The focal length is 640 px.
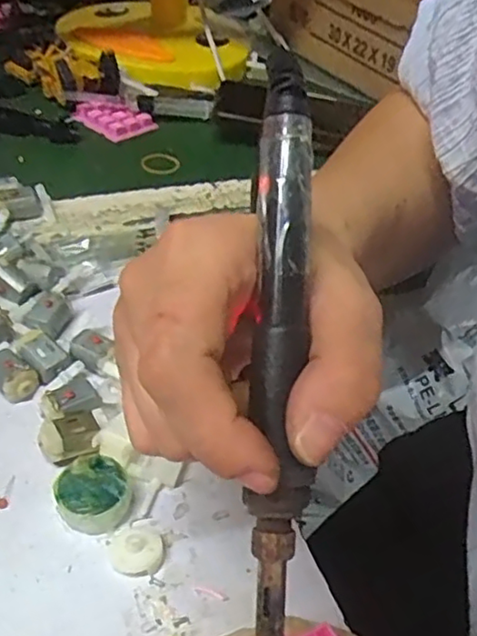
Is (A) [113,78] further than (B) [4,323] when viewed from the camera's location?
Yes

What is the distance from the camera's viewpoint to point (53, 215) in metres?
0.435

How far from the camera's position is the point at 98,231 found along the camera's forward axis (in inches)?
17.01

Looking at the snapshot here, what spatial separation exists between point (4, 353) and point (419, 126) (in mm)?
251

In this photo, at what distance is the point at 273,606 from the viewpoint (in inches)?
6.97

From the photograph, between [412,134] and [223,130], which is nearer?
[412,134]

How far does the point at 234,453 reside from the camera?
6.35 inches

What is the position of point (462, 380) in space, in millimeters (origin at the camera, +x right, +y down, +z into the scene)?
(272, 77, 784)

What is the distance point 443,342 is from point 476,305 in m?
0.055

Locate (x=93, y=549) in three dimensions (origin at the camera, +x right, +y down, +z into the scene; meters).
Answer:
(-0.064, 0.101, 0.271)

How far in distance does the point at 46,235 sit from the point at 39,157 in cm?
13.7

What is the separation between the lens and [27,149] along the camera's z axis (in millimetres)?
532

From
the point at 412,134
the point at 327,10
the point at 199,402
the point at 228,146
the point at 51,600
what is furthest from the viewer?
the point at 327,10

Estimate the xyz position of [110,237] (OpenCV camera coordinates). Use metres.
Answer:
(-0.084, -0.051, 0.432)

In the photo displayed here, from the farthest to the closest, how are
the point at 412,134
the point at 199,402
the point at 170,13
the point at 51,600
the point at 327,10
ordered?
the point at 170,13
the point at 327,10
the point at 412,134
the point at 51,600
the point at 199,402

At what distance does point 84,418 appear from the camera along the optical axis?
1.013 feet

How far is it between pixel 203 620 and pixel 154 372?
0.468ft

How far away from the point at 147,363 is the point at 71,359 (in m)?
0.194

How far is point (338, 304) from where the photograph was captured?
190mm

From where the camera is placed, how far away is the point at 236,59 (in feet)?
2.237

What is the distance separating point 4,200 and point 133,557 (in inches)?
10.05

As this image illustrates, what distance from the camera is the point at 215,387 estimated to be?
161 millimetres

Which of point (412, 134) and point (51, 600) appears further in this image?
point (412, 134)
